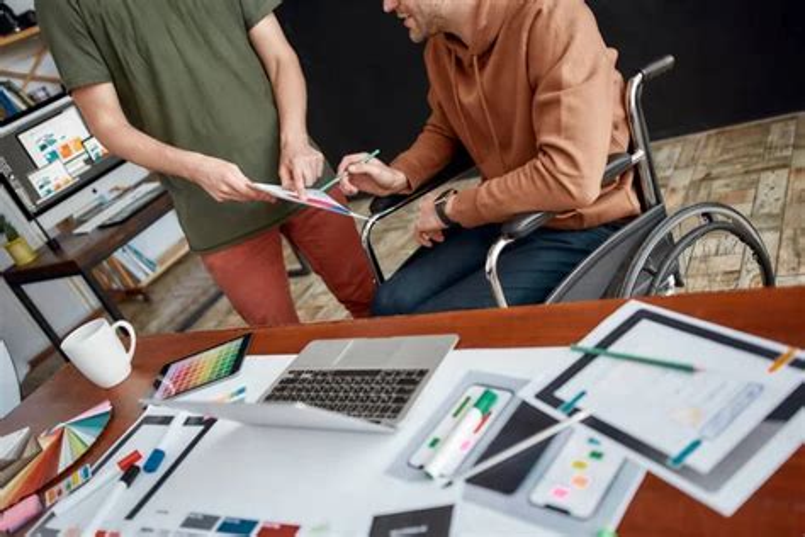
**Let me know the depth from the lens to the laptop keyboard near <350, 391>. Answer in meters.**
It's roughly 1.524 meters from the lens.

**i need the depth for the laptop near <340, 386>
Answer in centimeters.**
Looks like 154.5 centimeters.

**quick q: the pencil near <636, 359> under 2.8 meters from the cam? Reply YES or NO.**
YES

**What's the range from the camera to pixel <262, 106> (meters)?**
Roughly 2.184 meters from the viewpoint.

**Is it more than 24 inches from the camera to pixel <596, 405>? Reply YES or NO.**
YES

